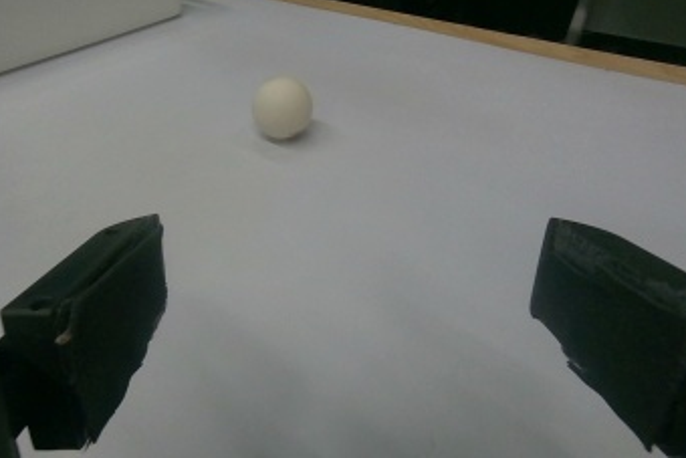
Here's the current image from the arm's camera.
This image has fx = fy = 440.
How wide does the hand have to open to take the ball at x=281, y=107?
approx. 3.7 cm
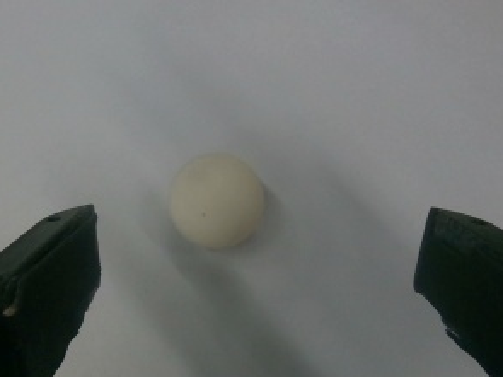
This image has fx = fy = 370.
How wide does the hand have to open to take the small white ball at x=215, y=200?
approx. 3.8 cm
